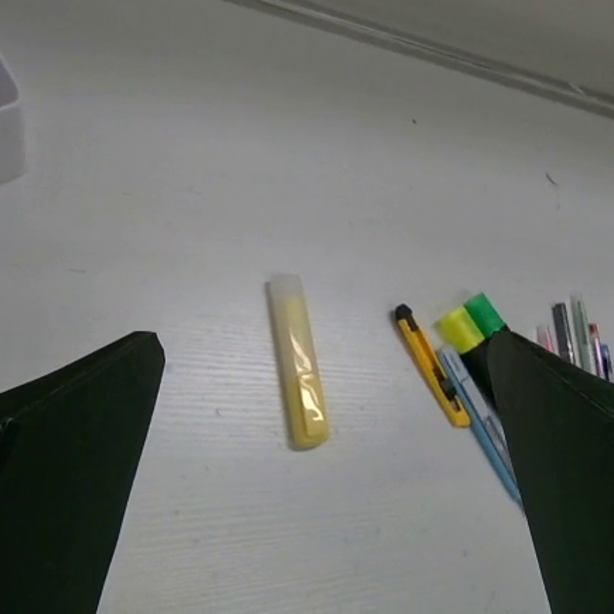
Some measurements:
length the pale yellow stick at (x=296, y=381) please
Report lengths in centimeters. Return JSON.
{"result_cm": 12.1}
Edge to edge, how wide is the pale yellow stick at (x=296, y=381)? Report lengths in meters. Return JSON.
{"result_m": 0.027}
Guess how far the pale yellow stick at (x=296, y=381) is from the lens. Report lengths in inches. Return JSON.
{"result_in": 14.3}
